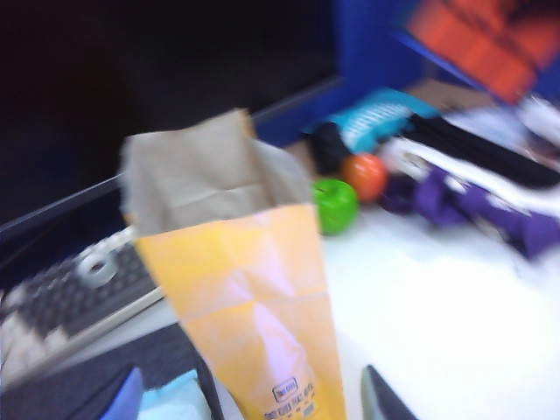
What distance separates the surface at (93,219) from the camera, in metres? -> 0.623
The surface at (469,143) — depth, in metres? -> 0.605
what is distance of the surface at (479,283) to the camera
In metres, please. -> 0.485
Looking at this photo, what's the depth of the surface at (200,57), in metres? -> 0.469
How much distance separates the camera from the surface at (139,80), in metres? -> 0.441
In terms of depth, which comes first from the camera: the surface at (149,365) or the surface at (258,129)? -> surface at (149,365)
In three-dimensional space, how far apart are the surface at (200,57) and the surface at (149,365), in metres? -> 0.359
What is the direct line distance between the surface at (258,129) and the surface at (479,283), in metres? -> 0.440
